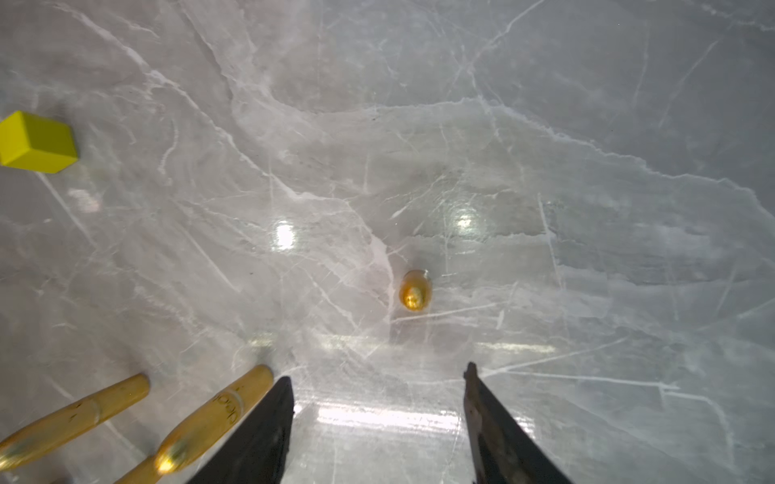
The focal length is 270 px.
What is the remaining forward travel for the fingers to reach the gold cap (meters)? 0.047 metres.
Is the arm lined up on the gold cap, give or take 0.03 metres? Yes.
